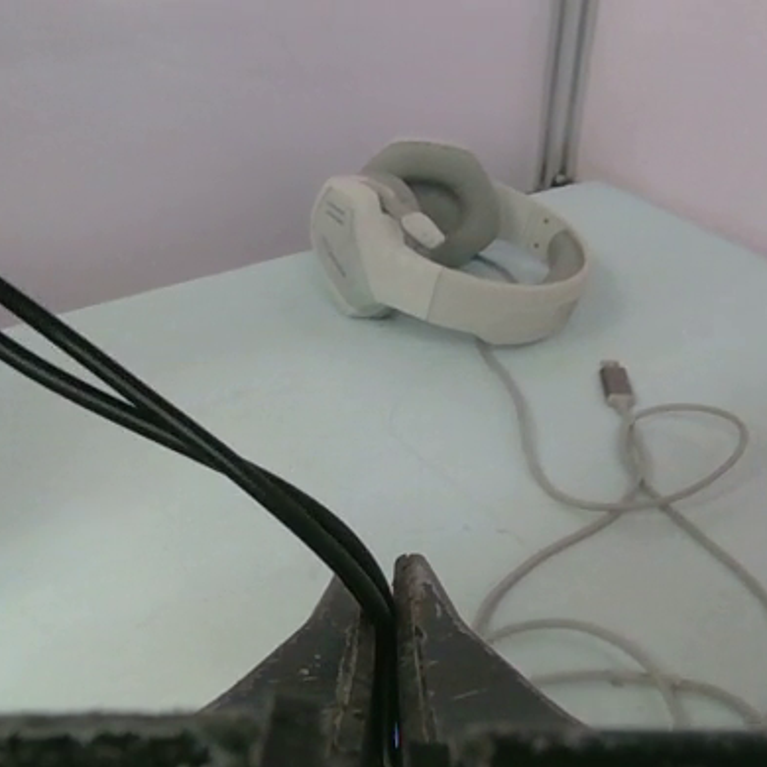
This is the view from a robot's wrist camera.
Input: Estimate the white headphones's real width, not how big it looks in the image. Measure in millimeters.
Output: 201
